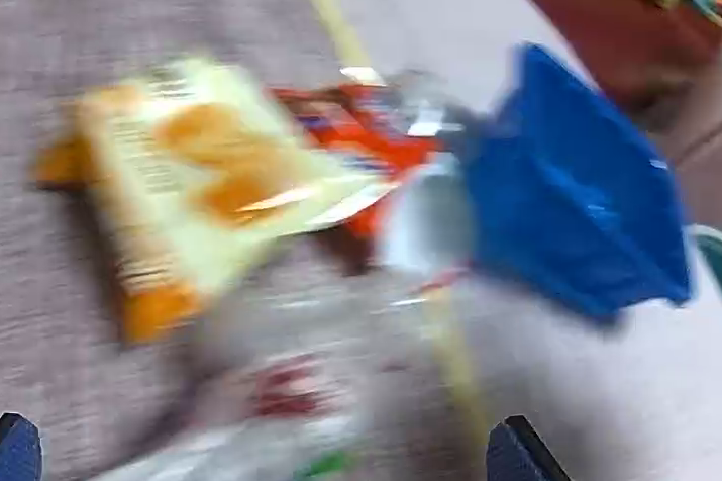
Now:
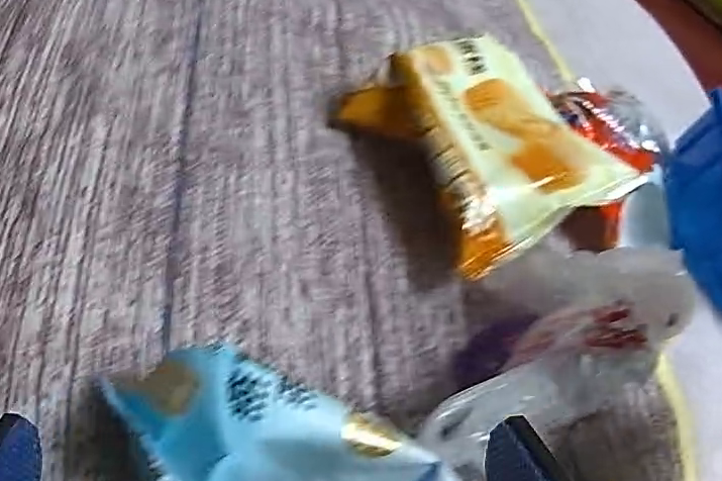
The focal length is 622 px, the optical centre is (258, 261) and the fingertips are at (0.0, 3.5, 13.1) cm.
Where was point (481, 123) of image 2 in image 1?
[176, 161]
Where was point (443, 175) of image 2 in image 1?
[104, 232]
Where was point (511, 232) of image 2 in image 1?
[199, 281]
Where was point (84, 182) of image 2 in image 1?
out of view
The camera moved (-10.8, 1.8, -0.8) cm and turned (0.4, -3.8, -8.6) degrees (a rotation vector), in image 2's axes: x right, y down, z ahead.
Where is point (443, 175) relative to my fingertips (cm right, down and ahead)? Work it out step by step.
Match in image 1: (104, 232)
Lens distortion: small
Without the rotation = (104, 232) rotated by (-0.4, 3.8, 8.6) degrees = (153, 217)
Disparity in x = 153 - 443 = -290 px
Pixels from centre = 153 - 258 = -105 px
Depth = (focal length × move right - pixels from centre × move ahead) / disparity = (622 × (-10.8) - (-105) × (-0.8)) / (-290) = (-6717.6 - 84) / (-290) = -6801.6 / (-290) = 23.5 cm
Right of the camera ≈ 7.2 cm
Down from the camera ≈ -3.4 cm
Offset = (right, down, depth) - fingertips = (7.2, -3.4, 23.5) - (0.0, 3.5, 13.1) = (7.2, -6.9, 10.4) cm
Is that point where the fingertips would close? no
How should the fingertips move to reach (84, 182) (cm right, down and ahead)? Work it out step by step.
Match in image 1: out of view, so can't triangulate
Depth by eye ≈ 22.5 cm
Right of the camera ≈ -6.5 cm
Down from the camera ≈ -3.0 cm
Offset = (right, down, depth) - fingertips = (-6.5, -3.0, 22.5) - (0.0, 3.5, 13.1) = (-6.5, -6.5, 9.4) cm
Is that point where the fingertips would close? no
